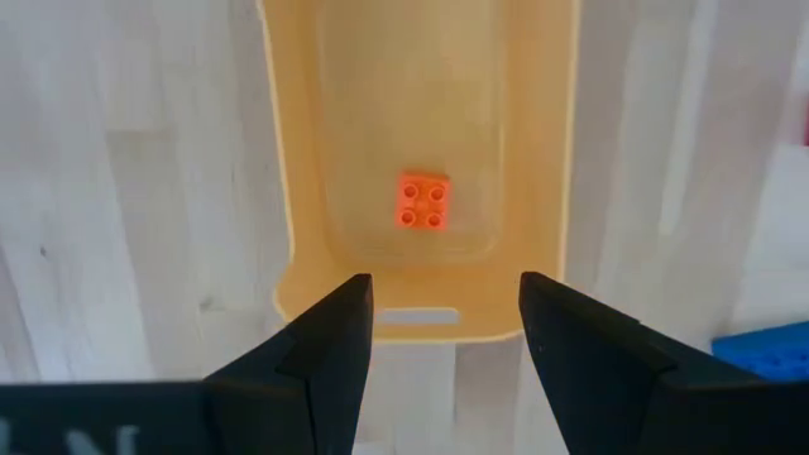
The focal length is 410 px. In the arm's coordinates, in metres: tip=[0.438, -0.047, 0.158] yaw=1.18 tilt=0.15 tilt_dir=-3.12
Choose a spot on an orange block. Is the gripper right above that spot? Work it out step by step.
Orange block: at (424, 200)
Spot straight below the gripper: (439, 203)
Gap right in the image ≈ -0.010 m
Gap up in the image ≈ 0.003 m
Image right, in the arm's axes = (cos(yaw), sin(yaw)) = (cos(1.18), sin(1.18)) = (0.381, 0.925)
Image up, in the arm's axes = (-sin(yaw), cos(yaw)) = (-0.925, 0.381)
Move = gap right · image right + gap up · image up = -0.010 · (0.381, 0.925) + 0.003 · (-0.925, 0.381) = (-0.007, -0.008) m
Target = tip + move = (0.438, -0.047) + (-0.007, -0.008) = (0.431, -0.055) m
Distance to move = √((-0.007)² + (-0.008)²) = 0.011 m
Lined up (within 0.02 m)? 0.011 < 0.02, so yes
